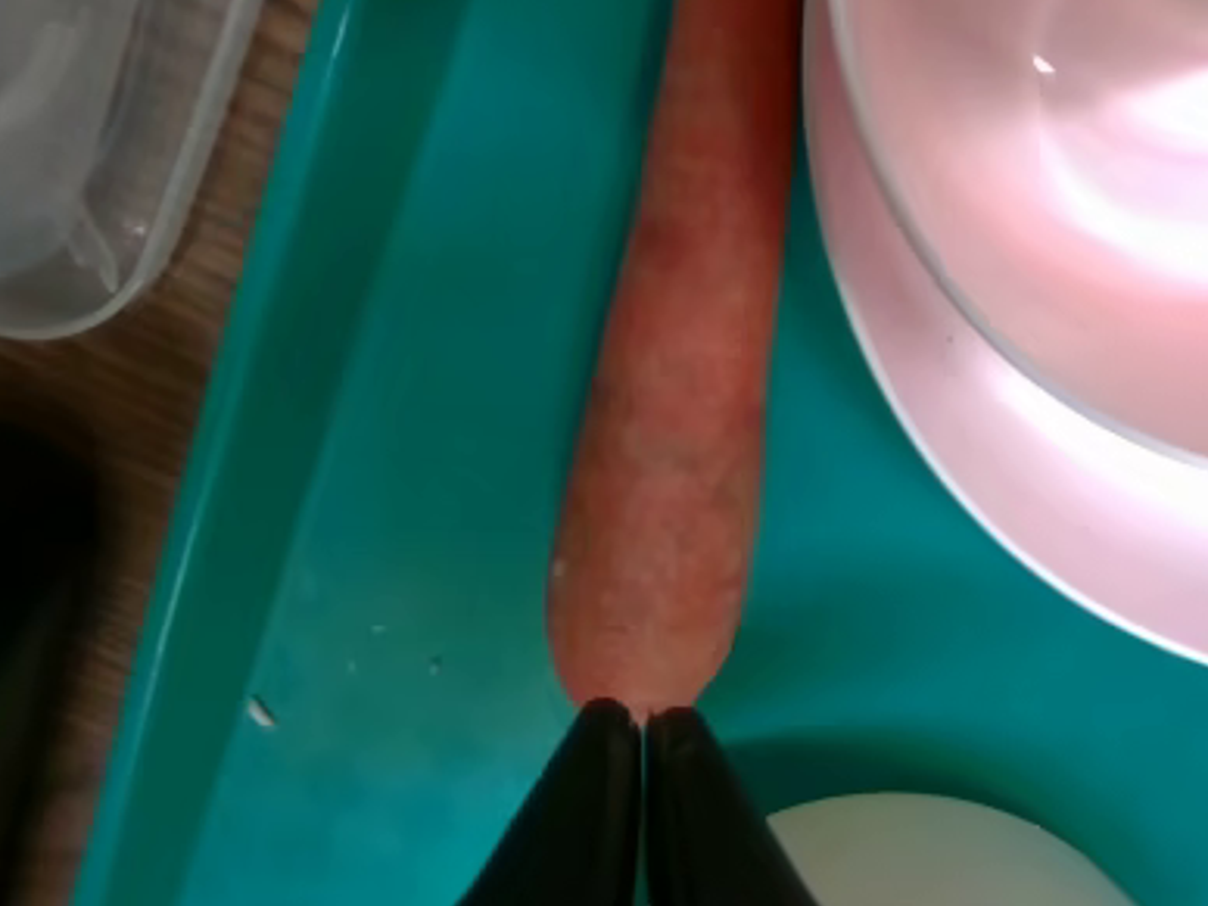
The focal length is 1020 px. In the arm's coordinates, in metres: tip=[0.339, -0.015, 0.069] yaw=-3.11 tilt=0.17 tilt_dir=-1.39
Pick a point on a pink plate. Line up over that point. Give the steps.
Pink plate: at (1203, 546)
Going straight down, the gripper lands at: (647, 542)
Offset right in the image ≈ 0.086 m
Offset up in the image ≈ -0.007 m
Image right, in the arm's axes = (cos(yaw), sin(yaw)) = (cos(-3.11), sin(-3.11)) = (-1.000, -0.032)
Image up, in the arm's axes = (-sin(yaw), cos(yaw)) = (0.032, -1.000)
Move = offset right · image right + offset up · image up = 0.086 · (-1.000, -0.032) + (-0.007) · (0.032, -1.000) = (-0.086, 0.004) m
New position = tip + move = (0.339, -0.015) + (-0.086, 0.004) = (0.253, -0.011) m
Length of the move = √((-0.086)² + 0.004²) = 0.086 m
Lined up to begin with (within 0.02 m)? 0.086 ≥ 0.02, so no
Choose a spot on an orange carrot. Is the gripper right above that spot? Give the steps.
Orange carrot: at (674, 362)
Going straight down, the gripper lands at: (647, 542)
Offset right in the image ≈ 0.003 m
Offset up in the image ≈ 0.025 m
Image right, in the arm's axes = (cos(yaw), sin(yaw)) = (cos(-3.11), sin(-3.11)) = (-1.000, -0.032)
Image up, in the arm's axes = (-sin(yaw), cos(yaw)) = (0.032, -1.000)
Move = offset right · image right + offset up · image up = 0.003 · (-1.000, -0.032) + 0.025 · (0.032, -1.000) = (-0.002, -0.025) m
New position = tip + move = (0.339, -0.015) + (-0.002, -0.025) = (0.337, -0.040) m
Length of the move = √((-0.002)² + (-0.025)²) = 0.025 m
Lined up (within 0.02 m)? 0.025 ≥ 0.02, so no
